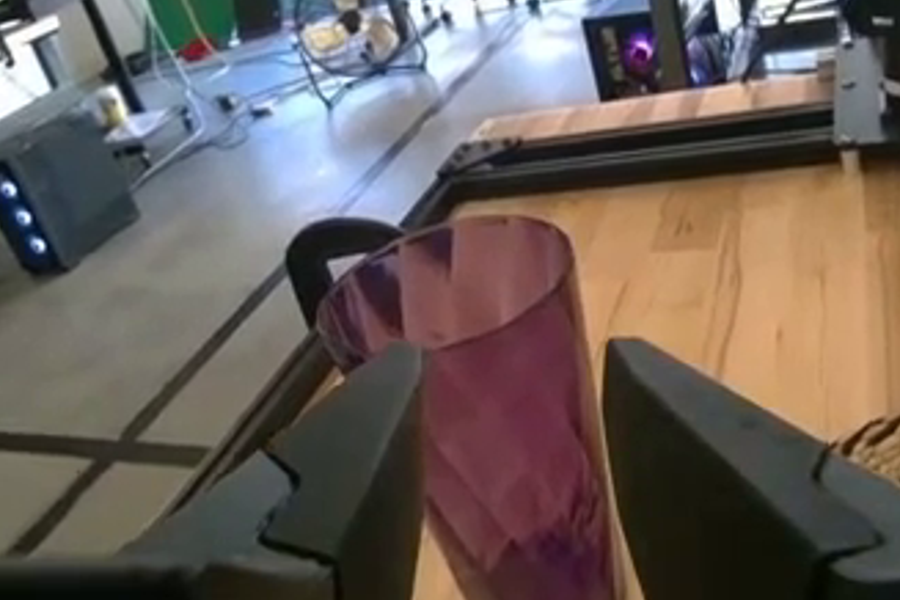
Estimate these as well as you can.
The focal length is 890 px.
Is the pointing axis of your fingers within 40 mm of the purple cup near column 488, row 411?
(a) No
(b) Yes
a
How far in front of the tool tip does the purple cup near column 488, row 411 sit along the gripper's pointing direction, ignoring sideways offset?
(a) 230 mm
(b) 97 mm
(c) 63 mm
(d) 149 mm
d
